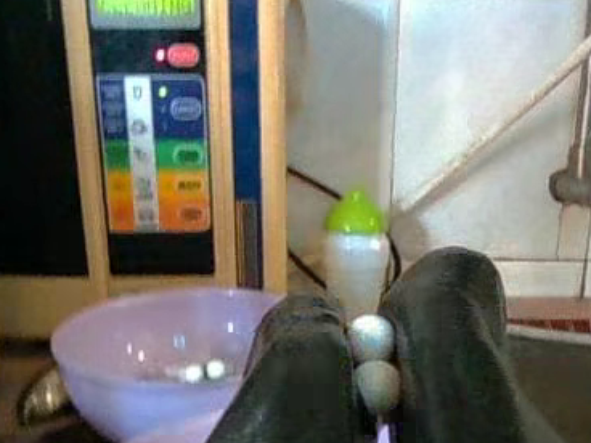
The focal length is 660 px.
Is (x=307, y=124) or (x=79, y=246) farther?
(x=307, y=124)

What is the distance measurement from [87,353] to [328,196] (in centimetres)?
29.5

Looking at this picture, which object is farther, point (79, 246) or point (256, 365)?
point (79, 246)

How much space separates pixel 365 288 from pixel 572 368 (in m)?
0.188

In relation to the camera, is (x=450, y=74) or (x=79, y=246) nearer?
(x=79, y=246)

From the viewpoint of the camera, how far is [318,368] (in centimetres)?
7.1

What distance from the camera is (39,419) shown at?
0.325 m

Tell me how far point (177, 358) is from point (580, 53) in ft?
1.249

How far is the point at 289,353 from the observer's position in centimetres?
7.3

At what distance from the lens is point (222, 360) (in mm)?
372

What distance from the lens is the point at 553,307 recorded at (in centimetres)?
57.8

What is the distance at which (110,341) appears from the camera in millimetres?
360

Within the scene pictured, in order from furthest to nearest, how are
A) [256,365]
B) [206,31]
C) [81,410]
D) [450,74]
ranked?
[450,74]
[206,31]
[81,410]
[256,365]

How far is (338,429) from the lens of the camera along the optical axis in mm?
63

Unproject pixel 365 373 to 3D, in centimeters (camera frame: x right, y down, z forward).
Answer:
(0.9, 2.0, 8.5)

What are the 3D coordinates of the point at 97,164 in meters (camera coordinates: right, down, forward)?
(-0.126, -0.035, 0.420)

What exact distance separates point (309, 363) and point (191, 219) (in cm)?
36.2

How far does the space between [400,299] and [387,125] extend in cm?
50.2

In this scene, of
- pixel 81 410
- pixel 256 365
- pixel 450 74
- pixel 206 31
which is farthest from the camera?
pixel 450 74

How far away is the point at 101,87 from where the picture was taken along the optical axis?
0.412 metres

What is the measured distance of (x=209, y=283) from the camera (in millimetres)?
435

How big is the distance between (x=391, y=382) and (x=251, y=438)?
26mm

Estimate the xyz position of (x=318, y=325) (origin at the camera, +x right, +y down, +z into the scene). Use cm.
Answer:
(0.3, 1.3, 8.1)
